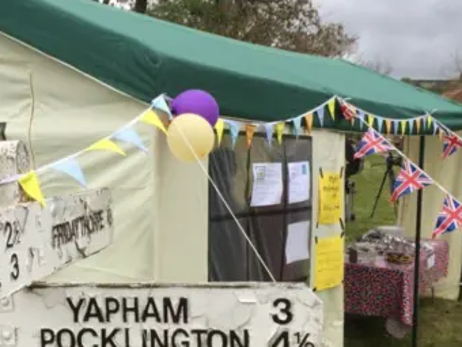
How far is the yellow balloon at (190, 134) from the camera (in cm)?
251.0
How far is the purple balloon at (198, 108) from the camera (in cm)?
261.7
